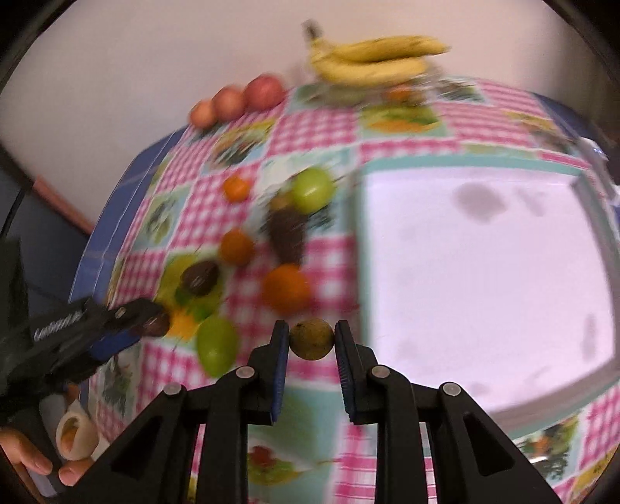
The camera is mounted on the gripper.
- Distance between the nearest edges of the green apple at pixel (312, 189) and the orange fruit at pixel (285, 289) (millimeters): 56 mm
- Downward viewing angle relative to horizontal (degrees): 58°
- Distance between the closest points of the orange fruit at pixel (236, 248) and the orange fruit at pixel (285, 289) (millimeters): 44 mm
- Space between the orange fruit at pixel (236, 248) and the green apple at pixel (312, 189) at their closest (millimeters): 50 mm
